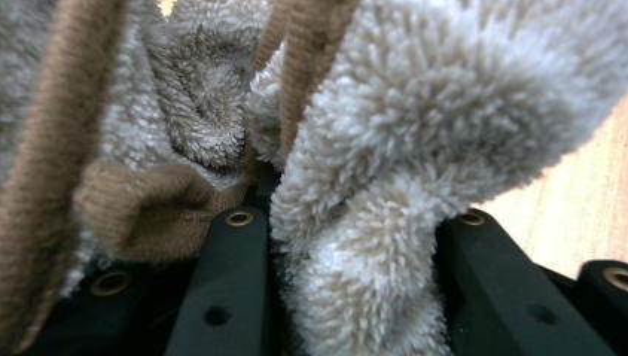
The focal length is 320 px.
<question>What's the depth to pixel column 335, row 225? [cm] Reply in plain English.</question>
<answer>In this image, the depth of pixel column 335, row 225 is roughly 6.7 cm.</answer>
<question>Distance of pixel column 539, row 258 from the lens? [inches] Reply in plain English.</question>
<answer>The camera is separated from pixel column 539, row 258 by 4.5 in.</answer>
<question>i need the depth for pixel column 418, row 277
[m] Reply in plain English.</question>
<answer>Along the camera's viewing axis, pixel column 418, row 277 is 0.067 m out.</answer>
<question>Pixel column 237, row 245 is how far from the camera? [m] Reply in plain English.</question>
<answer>Pixel column 237, row 245 sits 0.069 m from the camera.</answer>
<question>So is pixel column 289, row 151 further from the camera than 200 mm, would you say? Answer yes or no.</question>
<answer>no</answer>
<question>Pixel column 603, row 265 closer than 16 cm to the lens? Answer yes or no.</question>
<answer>yes</answer>
